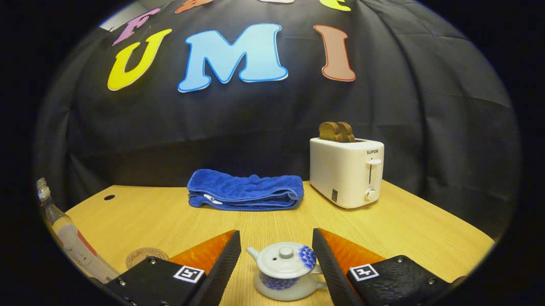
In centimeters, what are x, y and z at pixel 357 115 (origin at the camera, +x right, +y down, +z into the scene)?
(31.9, -16.4, 54.5)

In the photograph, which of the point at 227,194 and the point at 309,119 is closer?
the point at 227,194

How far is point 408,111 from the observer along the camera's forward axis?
45.1 cm

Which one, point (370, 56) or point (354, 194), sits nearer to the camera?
point (354, 194)

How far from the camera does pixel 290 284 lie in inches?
3.94

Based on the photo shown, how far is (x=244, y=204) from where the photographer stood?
0.37m

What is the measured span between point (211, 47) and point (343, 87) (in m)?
0.50

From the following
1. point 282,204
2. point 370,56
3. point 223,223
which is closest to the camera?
point 223,223

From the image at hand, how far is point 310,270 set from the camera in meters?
0.10

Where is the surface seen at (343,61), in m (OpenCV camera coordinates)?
(0.271, -0.412, 0.501)

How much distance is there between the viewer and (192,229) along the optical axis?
0.27 m

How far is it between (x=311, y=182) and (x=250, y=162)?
20.7 centimetres

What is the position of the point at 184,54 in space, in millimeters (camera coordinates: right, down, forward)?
(-304, -396, 410)

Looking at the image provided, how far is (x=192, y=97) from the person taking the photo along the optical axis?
443 millimetres

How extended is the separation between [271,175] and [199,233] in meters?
0.33

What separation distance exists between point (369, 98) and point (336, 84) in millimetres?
161

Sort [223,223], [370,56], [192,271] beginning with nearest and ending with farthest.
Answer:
[192,271] → [223,223] → [370,56]

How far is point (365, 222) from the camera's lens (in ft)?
0.85

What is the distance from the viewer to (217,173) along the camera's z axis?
0.50 metres

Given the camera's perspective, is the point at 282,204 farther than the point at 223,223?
Yes

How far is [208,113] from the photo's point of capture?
0.46 metres

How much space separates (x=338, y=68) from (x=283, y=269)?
0.66 meters

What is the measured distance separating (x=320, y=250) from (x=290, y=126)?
445mm
